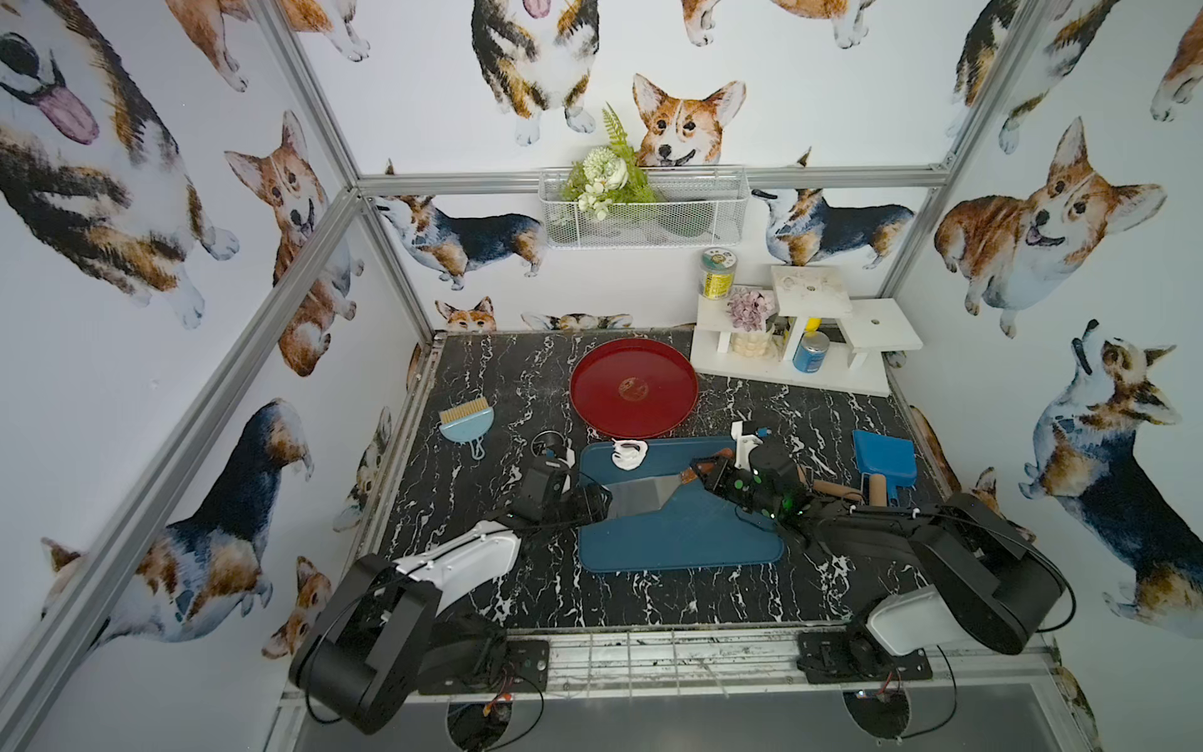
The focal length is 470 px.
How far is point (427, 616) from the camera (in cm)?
44.1
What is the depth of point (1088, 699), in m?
0.70
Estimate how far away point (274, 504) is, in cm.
71.8
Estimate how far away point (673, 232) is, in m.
0.99
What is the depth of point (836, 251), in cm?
110.5
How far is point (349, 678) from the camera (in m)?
0.41
